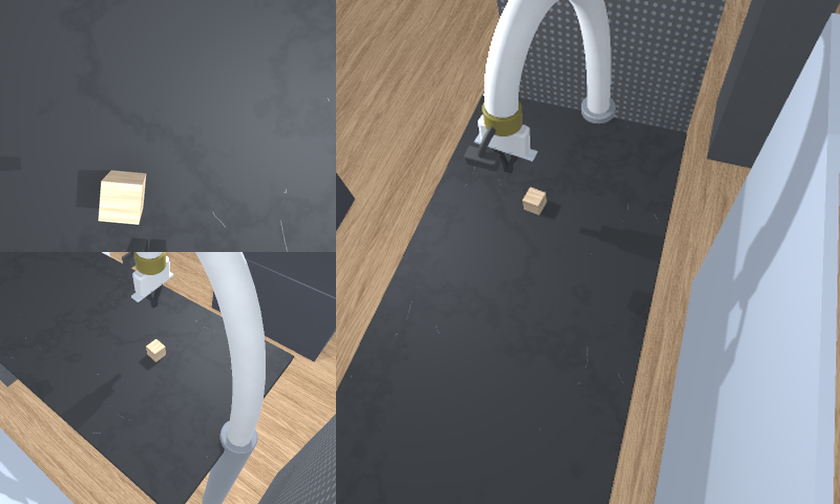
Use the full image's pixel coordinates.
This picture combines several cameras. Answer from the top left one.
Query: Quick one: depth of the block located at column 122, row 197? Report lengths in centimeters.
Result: 21.8 centimeters.
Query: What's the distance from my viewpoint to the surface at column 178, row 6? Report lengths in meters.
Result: 0.243 meters.
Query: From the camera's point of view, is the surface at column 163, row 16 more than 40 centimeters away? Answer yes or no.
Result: No.
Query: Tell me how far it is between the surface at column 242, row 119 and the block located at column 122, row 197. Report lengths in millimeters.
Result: 153 millimeters.
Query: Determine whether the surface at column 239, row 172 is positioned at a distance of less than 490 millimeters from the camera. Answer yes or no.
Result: Yes.
